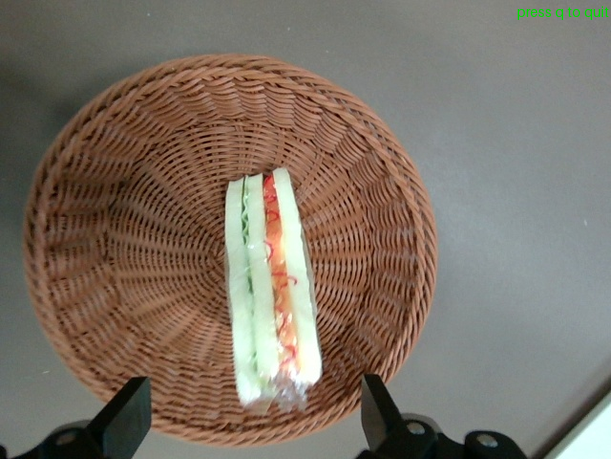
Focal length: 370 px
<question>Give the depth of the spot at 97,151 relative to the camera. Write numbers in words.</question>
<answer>twenty-five centimetres</answer>
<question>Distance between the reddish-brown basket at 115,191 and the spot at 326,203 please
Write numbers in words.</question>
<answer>sixteen centimetres</answer>
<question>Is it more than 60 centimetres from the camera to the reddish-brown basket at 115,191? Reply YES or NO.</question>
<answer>NO</answer>
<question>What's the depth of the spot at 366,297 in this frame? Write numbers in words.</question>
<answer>thirty-two centimetres</answer>
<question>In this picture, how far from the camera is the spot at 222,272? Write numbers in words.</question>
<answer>thirty centimetres</answer>
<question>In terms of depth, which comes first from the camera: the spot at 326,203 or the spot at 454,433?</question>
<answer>the spot at 326,203</answer>
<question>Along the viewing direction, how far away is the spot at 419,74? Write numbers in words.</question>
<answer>twenty-nine centimetres</answer>
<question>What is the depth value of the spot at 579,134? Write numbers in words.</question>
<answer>thirty-one centimetres</answer>
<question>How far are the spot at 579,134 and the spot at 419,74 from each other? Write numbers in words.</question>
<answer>fifteen centimetres</answer>
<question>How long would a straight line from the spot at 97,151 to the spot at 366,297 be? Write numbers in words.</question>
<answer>twenty-three centimetres</answer>
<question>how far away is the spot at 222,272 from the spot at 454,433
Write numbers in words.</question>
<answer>twenty-nine centimetres</answer>
